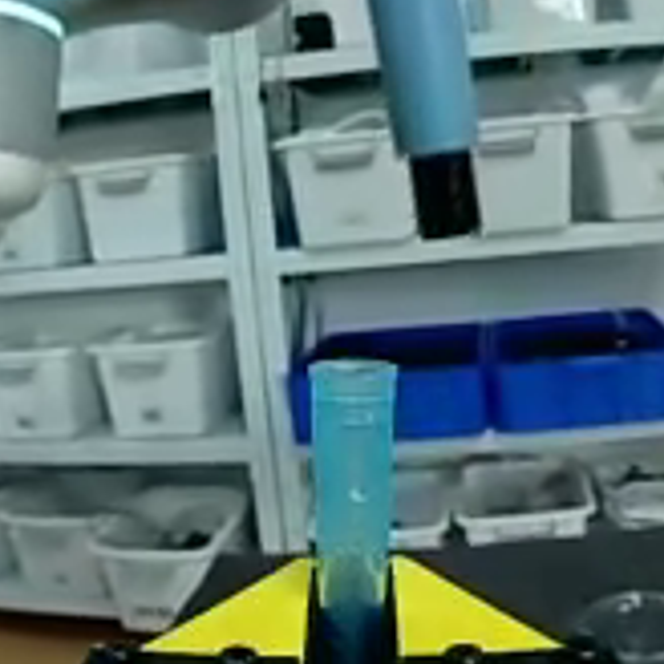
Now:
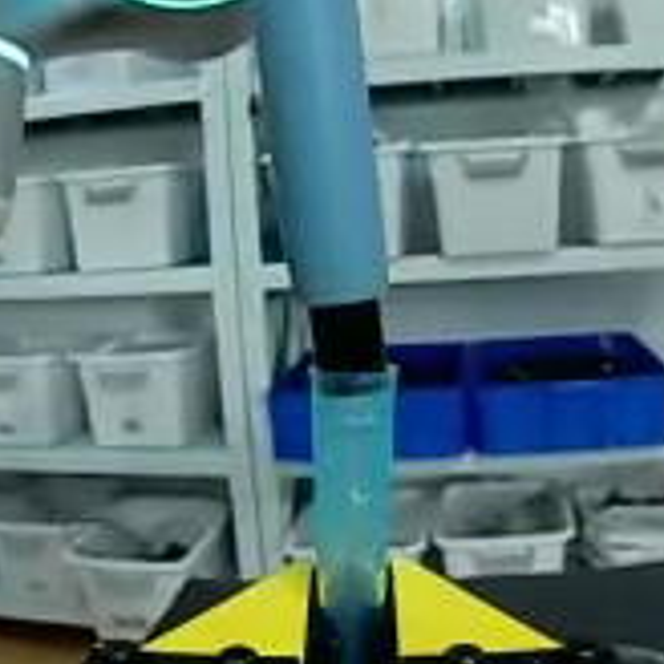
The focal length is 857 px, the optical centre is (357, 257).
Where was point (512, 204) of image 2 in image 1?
[524, 182]
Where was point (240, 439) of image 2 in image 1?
[260, 425]
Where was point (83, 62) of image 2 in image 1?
[101, 45]
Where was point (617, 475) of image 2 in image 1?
[635, 451]
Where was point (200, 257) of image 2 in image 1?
[215, 244]
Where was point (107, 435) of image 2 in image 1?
[127, 425]
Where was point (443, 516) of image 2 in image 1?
[463, 496]
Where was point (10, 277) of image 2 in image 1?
[24, 271]
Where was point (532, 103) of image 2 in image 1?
[540, 81]
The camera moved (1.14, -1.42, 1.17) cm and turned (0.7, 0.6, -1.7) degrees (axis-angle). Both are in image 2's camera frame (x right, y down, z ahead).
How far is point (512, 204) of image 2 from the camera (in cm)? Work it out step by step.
Same point in image 1: (524, 182)
Lens distortion: small
With the camera's turn undone = (524, 182) rotated by (-0.7, -0.6, 1.7) degrees = (517, 198)
Parallax in y = 198 − 204 = -6 px, too small to triangulate
Depth by eye ≈ 168.1 cm
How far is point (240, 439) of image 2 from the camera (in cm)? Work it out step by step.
Same point in image 1: (260, 425)
Lens distortion: small
With the camera's turn undone = (260, 425) rotated by (-0.7, -0.6, 1.7) degrees = (246, 433)
Parallax in x = 246 − 240 = 6 px, too small to triangulate
Depth by eye ≈ 184.7 cm
